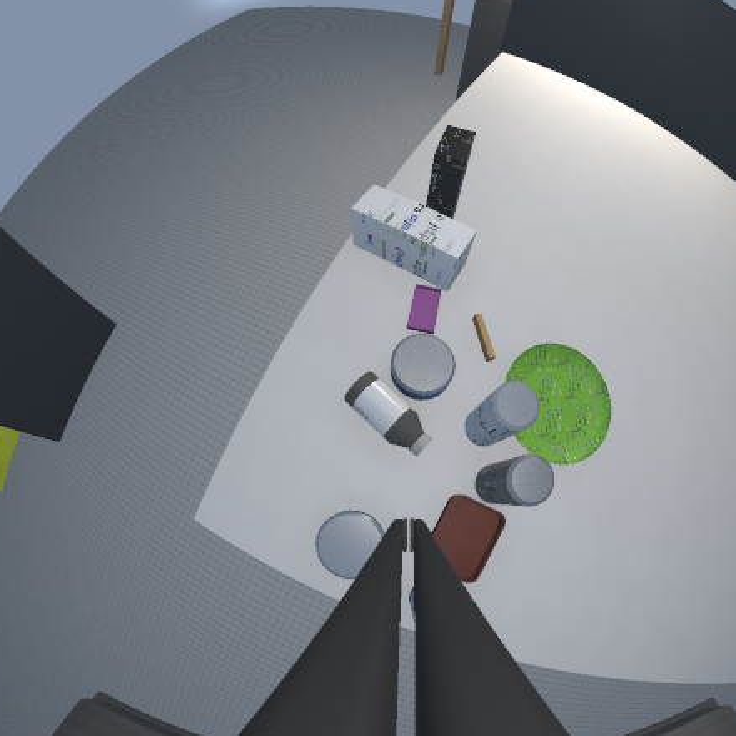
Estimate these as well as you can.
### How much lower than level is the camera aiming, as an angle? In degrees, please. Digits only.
71

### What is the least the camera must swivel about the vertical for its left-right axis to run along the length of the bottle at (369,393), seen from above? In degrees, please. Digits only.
45

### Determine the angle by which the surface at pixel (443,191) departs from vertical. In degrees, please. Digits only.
0

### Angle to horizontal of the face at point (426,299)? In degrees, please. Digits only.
2

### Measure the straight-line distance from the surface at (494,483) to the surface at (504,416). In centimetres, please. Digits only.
7.8

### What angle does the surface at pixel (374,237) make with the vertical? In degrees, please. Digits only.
0

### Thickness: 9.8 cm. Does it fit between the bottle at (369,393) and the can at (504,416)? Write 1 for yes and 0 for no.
0

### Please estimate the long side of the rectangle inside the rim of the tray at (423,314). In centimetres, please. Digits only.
7.0

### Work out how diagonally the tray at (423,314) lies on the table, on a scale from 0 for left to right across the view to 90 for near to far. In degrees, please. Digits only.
77

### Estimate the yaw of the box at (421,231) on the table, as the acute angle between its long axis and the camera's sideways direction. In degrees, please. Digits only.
32

